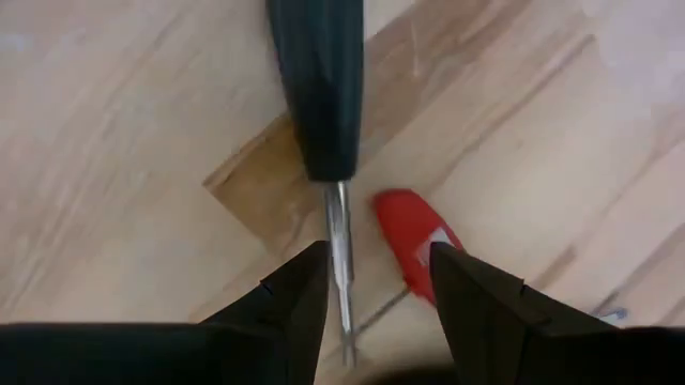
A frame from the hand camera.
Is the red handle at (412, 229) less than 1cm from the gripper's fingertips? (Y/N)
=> N
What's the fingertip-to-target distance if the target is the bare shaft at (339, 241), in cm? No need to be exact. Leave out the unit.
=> 3
